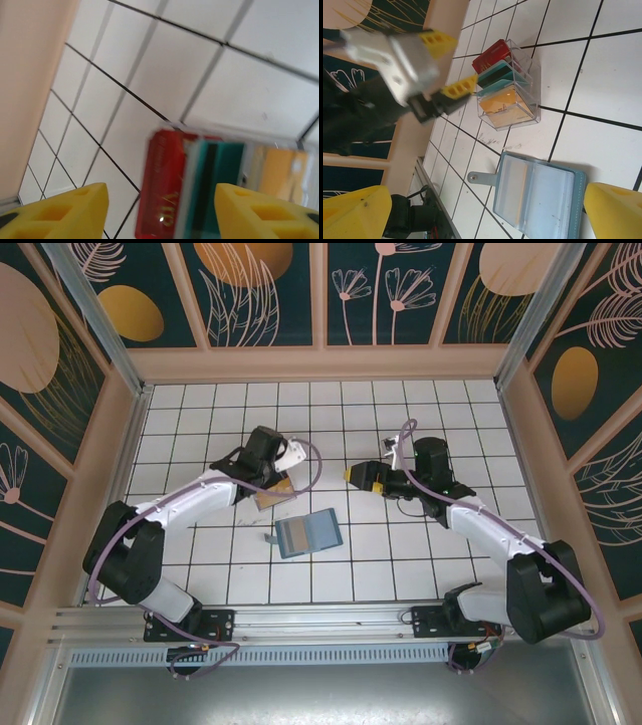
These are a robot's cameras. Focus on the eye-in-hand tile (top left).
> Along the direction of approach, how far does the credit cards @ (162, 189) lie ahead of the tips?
4.2 cm.
